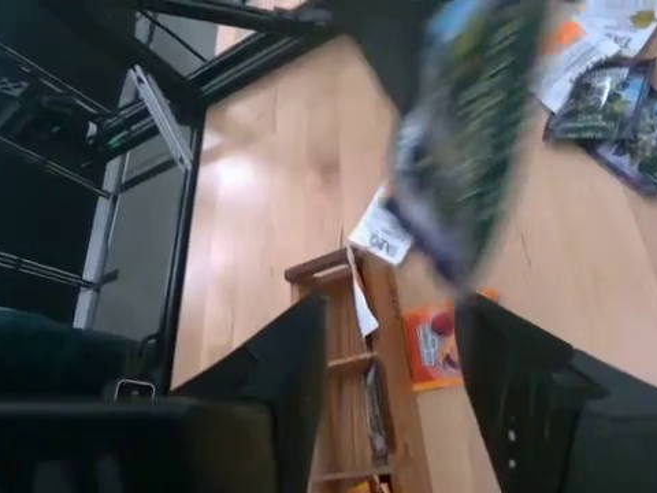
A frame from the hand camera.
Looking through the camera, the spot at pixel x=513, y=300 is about 0.326 m away.
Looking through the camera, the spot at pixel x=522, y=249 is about 0.336 m away.
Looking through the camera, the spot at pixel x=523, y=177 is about 0.356 m away.
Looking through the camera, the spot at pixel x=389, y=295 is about 0.364 m away.
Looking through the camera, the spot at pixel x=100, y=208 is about 2.548 m away.
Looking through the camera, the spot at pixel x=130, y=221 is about 2.412 m away.
